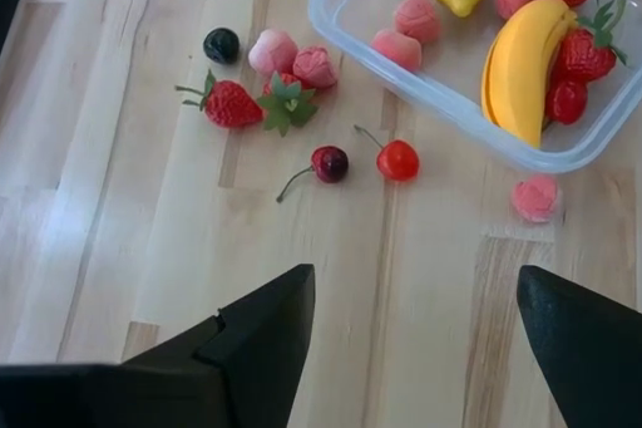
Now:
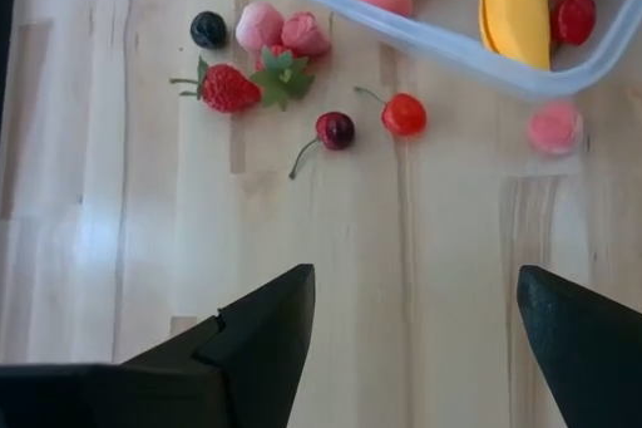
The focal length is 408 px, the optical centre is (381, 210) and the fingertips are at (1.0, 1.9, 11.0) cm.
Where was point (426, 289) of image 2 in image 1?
[395, 331]
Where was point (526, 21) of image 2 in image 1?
[525, 102]
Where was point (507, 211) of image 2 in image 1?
[481, 267]
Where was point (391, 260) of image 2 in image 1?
[365, 298]
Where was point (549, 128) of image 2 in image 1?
[531, 197]
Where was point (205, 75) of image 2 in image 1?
[211, 89]
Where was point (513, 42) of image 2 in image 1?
[511, 118]
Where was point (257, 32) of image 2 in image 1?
[270, 57]
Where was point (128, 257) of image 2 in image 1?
[96, 253]
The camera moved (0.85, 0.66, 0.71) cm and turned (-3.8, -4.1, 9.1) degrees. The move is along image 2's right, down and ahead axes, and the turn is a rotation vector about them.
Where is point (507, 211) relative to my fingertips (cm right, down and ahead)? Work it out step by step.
Same point in image 1: (481, 267)
Lens distortion: small
With the camera's turn undone = (481, 267) rotated by (3.8, 4.1, -9.1) degrees = (518, 222)
Parallax in x = 518 − 507 = 11 px
Pixels from centre = 518 − 381 = 137 px
Depth = (focal length × move right − pixels from centre × move ahead) / parallax = (408 × 0.85 − 137 × 0.71) / 11 = (346.8 − 97.27) / 11 = 249.53 / 11 = 22.7 cm
Right of the camera = (x − centre x) × depth / focal length = (507 − 381) × 22.7 / 408 = 7.0 cm
Down from the camera = (y − centre y) × depth / focal length = (211 − 210) × 22.7 / 408 = 0.1 cm
From the fingertips = (right, down, depth) − fingertips = (7.0, 0.1, 22.7) − (1.0, 1.9, 11.0) = (6.0, -1.8, 11.7) cm
Is that point where the fingertips would close? no
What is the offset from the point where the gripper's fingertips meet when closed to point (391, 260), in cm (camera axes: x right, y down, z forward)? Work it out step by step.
Same point in image 1: (365, 298)
Lens distortion: small, but the parallax is too slight for a reliable depth
Depth ≈ 23.9 cm
Right of the camera = (x − centre x) × depth / focal length = (391 − 381) × 23.9 / 408 = 0.6 cm
Down from the camera = (y − centre y) × depth / focal length = (260 − 210) × 23.9 / 408 = 2.9 cm
From the fingertips = (right, down, depth) − fingertips = (0.6, 2.9, 23.9) − (1.0, 1.9, 11.0) = (-0.4, 1.0, 12.9) cm
Is that point where the fingertips would close? no
